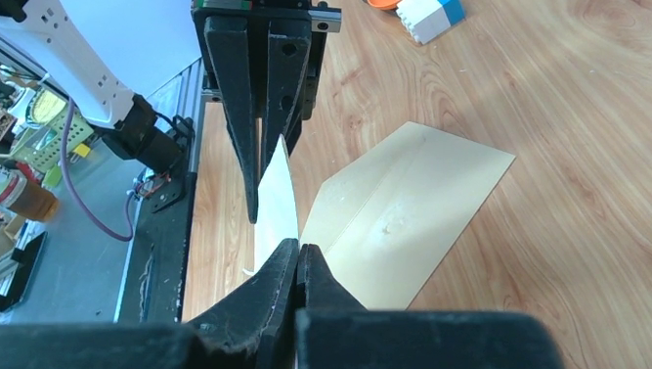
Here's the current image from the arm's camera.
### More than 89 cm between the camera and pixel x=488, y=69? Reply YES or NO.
NO

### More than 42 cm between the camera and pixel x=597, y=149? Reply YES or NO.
NO

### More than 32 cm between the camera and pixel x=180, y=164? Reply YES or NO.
YES

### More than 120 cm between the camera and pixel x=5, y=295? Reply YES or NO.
NO

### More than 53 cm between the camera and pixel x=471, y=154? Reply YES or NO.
NO

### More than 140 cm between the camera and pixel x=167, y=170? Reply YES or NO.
NO

